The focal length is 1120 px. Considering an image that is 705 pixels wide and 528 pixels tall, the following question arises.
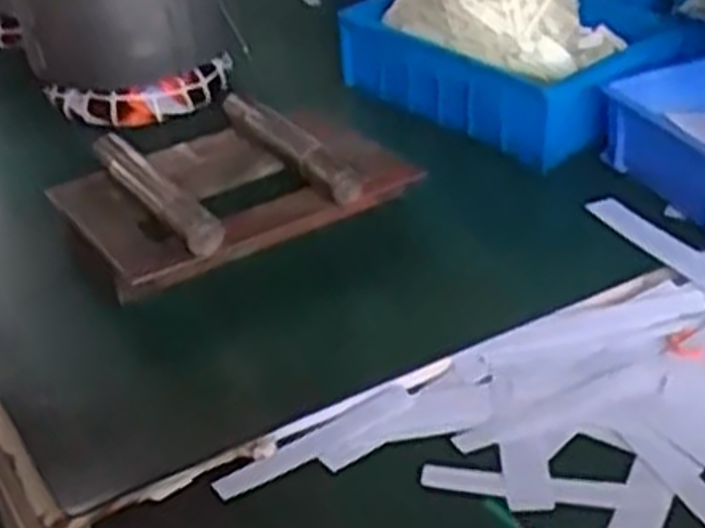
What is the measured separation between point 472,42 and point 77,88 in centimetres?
29.9

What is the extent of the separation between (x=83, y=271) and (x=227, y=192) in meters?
0.125

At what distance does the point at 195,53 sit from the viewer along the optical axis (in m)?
0.833

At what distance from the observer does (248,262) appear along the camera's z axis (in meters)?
0.660

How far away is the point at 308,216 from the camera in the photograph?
668 mm

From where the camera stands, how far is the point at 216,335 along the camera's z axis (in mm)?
606

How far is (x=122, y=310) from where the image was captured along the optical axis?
2.062 feet

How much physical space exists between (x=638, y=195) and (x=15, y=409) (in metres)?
0.399

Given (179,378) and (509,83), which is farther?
(509,83)

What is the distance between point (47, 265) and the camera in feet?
2.198

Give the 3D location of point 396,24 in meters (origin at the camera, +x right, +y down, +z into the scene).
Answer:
(0.032, -0.175, 0.821)

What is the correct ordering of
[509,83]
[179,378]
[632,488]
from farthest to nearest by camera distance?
[509,83], [179,378], [632,488]

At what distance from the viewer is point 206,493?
0.520 m

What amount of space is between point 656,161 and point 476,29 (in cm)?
15.8

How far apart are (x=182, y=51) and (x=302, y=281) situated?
275 mm

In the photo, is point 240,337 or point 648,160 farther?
point 648,160

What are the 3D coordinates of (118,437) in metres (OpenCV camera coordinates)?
(-0.117, 0.087, 0.556)

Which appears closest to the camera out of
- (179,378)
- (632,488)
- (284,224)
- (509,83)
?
(632,488)

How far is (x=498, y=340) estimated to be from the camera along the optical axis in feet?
1.968

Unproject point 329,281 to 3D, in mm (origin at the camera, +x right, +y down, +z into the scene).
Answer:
(-13, 10, 649)

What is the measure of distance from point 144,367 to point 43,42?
34.4 cm

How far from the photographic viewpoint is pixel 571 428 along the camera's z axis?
21.85 inches

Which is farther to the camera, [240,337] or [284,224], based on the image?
[284,224]
